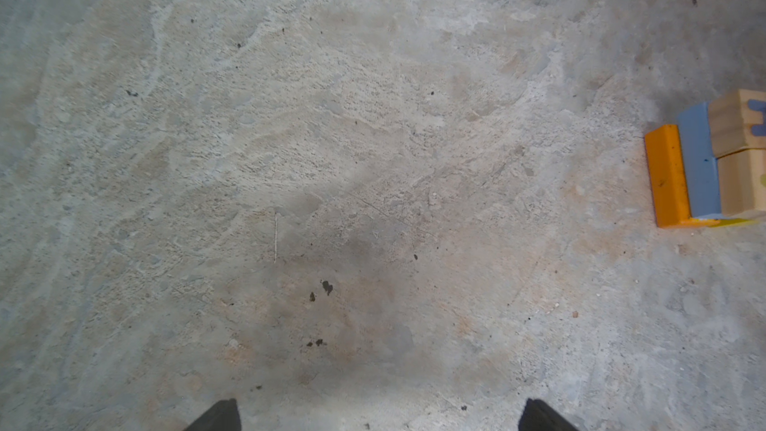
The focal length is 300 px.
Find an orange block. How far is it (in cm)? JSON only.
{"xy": [661, 140], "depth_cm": 18.7}
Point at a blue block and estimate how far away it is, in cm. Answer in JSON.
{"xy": [700, 163], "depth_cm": 17.3}
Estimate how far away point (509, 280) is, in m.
0.172
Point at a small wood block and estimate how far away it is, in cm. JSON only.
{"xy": [733, 118], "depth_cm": 15.8}
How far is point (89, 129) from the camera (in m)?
0.151
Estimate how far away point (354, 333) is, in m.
0.156
